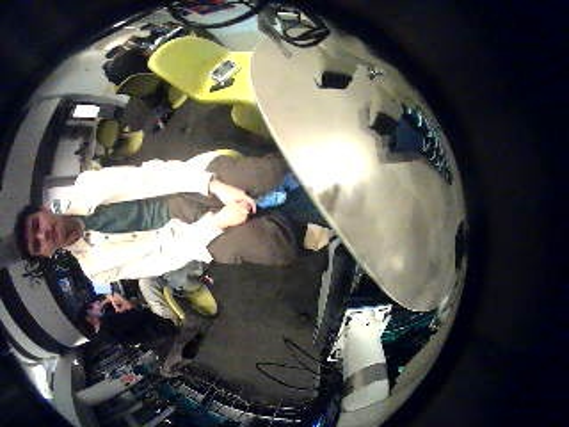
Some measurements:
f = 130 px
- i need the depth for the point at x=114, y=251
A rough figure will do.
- The point at x=114, y=251 sits about 36 centimeters away.
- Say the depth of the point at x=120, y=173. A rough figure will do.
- Roughly 37 centimeters from the viewpoint.
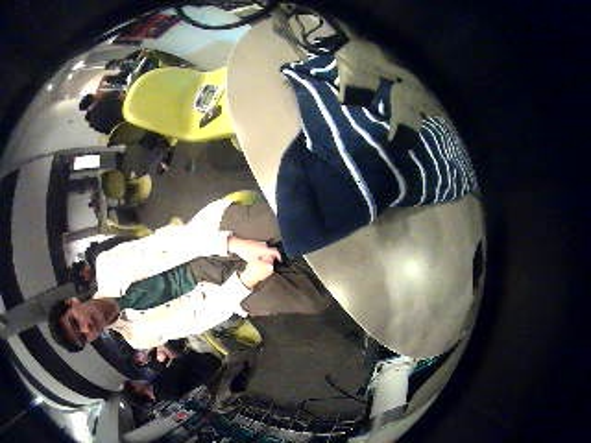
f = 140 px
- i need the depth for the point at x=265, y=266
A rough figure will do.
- The point at x=265, y=266 sits about 43 centimeters away.
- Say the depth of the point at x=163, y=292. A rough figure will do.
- Roughly 48 centimeters from the viewpoint.
